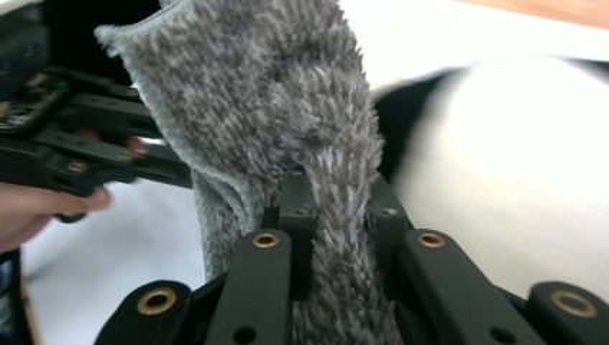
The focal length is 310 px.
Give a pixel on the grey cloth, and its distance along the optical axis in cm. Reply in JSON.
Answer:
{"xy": [273, 92], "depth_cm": 11.0}

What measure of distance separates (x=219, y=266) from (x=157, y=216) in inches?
8.55

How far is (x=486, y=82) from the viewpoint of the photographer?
258mm

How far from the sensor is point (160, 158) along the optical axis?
16.9 centimetres

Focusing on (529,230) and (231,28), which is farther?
(529,230)

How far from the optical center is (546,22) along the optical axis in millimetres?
270

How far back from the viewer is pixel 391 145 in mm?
257

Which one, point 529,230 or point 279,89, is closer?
point 279,89

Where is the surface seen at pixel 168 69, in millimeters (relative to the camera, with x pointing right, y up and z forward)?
(-48, 37, 111)

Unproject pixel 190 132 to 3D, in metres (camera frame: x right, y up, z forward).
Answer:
(-0.042, 0.014, 0.115)

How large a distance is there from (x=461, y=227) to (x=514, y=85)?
13.0 centimetres

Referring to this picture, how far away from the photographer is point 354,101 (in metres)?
0.096

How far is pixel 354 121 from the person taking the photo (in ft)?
0.308

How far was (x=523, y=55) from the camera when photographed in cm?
26.0

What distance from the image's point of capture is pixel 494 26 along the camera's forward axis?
28.5 centimetres

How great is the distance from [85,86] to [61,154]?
2.19 inches

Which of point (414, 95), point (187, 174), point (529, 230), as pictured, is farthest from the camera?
point (414, 95)
